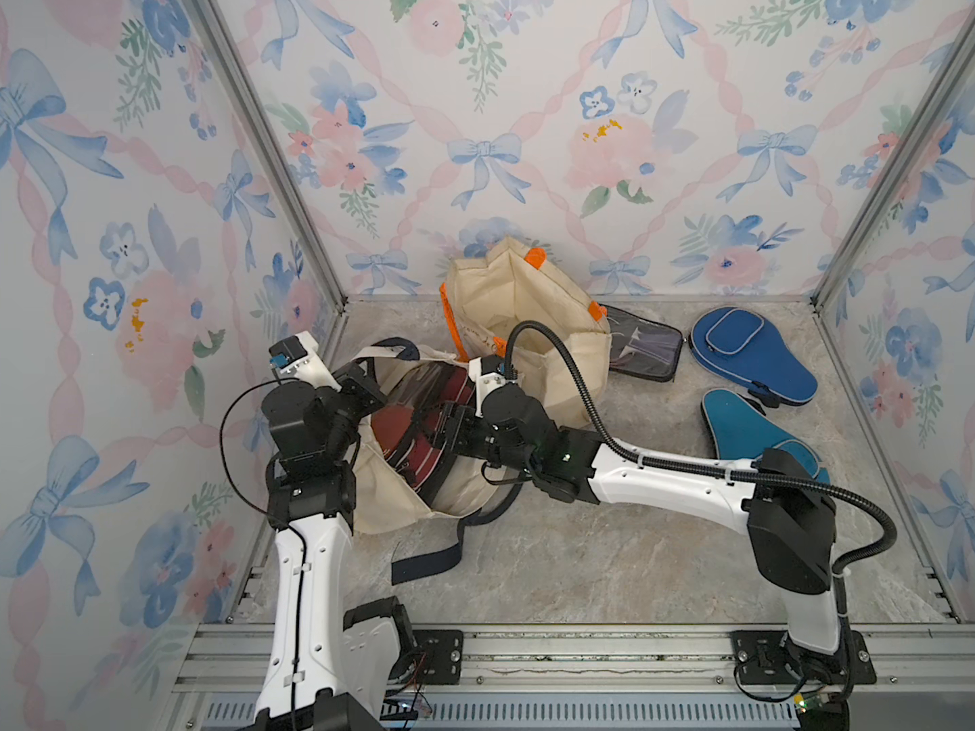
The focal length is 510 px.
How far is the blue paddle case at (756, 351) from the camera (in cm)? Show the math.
Endpoints: (694, 319), (818, 383)
Real span: about 28.8 cm
Span in pixels = sqrt((818 - 694)^2 + (383 - 319)^2) = 140 px
Depth = focal length * real span / span in pixels = 510 * 28.8 / 140 = 104.9 cm
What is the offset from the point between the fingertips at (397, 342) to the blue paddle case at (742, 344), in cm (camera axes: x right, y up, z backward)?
64.0, 0.1, -33.0
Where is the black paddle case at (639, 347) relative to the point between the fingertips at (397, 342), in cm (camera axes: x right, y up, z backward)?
42.3, -0.5, -35.3
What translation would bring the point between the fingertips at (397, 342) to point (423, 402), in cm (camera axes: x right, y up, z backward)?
1.0, -10.1, -11.7
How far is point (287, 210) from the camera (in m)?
1.026
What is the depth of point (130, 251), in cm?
63.4
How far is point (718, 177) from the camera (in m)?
1.020
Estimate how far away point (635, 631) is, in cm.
79.1
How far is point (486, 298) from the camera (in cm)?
107.9
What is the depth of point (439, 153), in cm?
97.8
